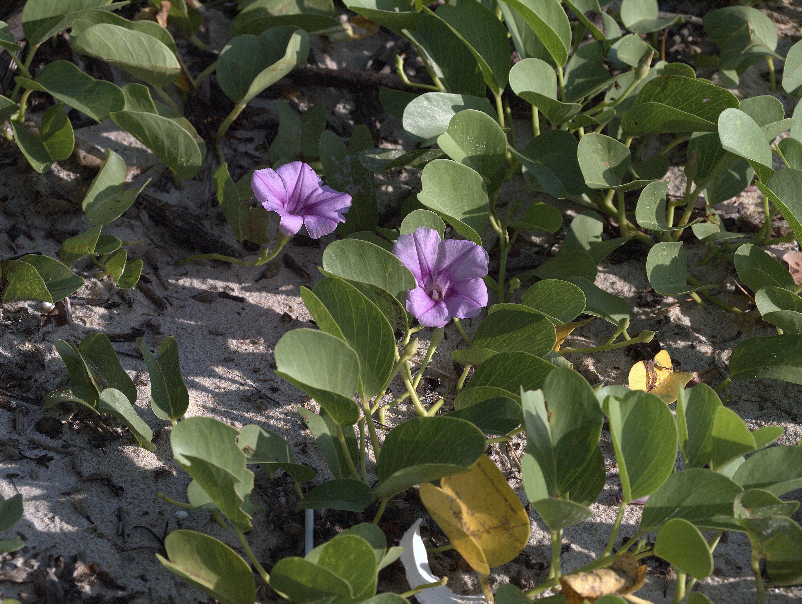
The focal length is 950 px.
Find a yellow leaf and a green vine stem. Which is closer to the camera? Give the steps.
Yellow leaf: pixel (480, 516), depth ≈ 48.3 cm
Green vine stem: pixel (242, 262), depth ≈ 63.7 cm
Comparison: 48.3 < 63.7
Closer: yellow leaf
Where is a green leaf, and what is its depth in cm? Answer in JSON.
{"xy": [565, 436], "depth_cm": 47.6}
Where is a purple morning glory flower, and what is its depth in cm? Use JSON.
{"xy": [443, 277], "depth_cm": 54.9}
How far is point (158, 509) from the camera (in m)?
0.508
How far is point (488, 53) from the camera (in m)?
0.659
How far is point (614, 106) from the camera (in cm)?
66.8
